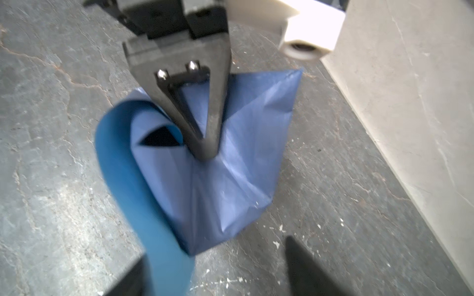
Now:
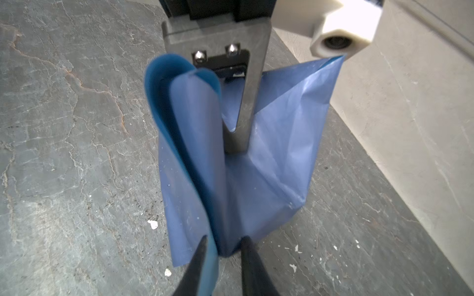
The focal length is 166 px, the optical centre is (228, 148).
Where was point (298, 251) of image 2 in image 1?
[282, 230]
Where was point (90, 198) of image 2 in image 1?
[92, 191]
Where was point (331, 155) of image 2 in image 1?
[326, 137]
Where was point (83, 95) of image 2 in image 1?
[74, 91]
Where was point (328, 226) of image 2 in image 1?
[315, 206]
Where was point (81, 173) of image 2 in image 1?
[81, 169]
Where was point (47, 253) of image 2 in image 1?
[61, 237]
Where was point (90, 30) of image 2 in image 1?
[73, 16]
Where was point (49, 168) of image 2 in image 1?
[52, 165]
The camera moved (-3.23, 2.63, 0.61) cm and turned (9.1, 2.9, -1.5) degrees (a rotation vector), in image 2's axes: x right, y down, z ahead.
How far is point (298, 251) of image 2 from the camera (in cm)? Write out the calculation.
Match in image 1: (282, 230)
Lens distortion: small, but non-square pixels can throw off triangulation
Depth: about 24.4 cm
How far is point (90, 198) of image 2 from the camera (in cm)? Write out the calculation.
Match in image 1: (92, 191)
Lens distortion: small
Corrected for the turn = (92, 191) rotated by (-9.1, -2.9, 1.5) degrees = (67, 219)
Shift in x = 67 - 90 = -23 px
Pixels from centre = 67 - 228 = -161 px
Depth = (focal length * move right - pixels from centre * move ahead) / shift = (166 * (-3.23) - (-161) * 0.61) / (-23) = (-536.18 - (-98.21)) / (-23) = -437.97 / (-23) = 19.0 cm
